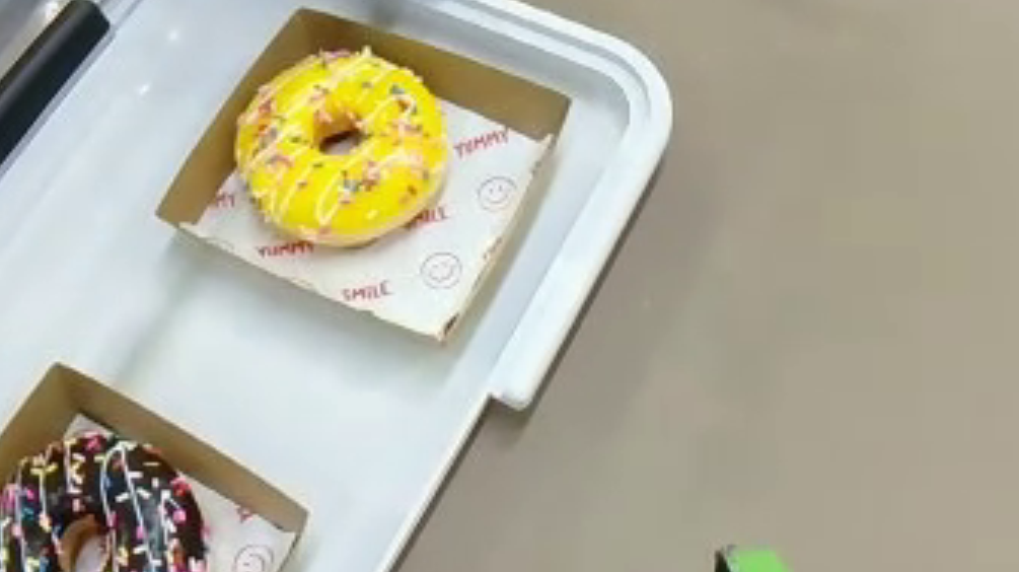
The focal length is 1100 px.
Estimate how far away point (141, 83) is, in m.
0.545
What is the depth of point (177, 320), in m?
0.478
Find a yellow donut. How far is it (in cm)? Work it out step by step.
Position in the image: (336, 199)
Edges: (251, 193), (436, 101)
Apparent span = √((436 − 251)² + (193 − 101)²) = 207 px
Physical span ≈ 9.0 cm
Depth = focal length × physical span ÷ apparent span = 1100 × 9.0 ÷ 207 = 47.8 cm
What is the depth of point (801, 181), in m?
0.483
